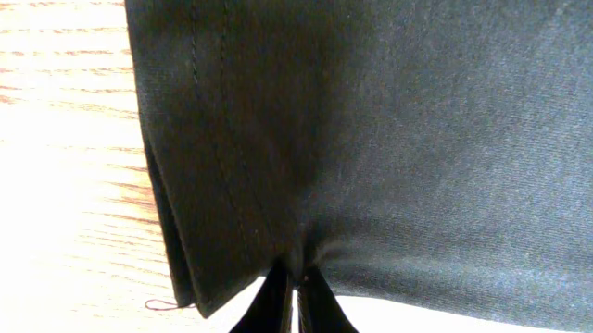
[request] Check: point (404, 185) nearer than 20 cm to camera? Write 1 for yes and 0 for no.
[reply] 1
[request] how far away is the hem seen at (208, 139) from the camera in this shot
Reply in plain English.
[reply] The hem seen at (208, 139) lies at roughly 8.4 cm from the camera.
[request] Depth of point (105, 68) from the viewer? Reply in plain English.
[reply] From the viewpoint of this photo, point (105, 68) is 7.8 cm away.
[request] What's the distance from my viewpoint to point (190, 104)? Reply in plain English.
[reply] The distance from the camera to point (190, 104) is 8.0 cm.
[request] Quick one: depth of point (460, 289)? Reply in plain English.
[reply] In this image, the depth of point (460, 289) is roughly 9.2 cm.
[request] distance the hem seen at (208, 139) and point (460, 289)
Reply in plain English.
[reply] The distance separating the hem seen at (208, 139) and point (460, 289) is roughly 8.8 cm.
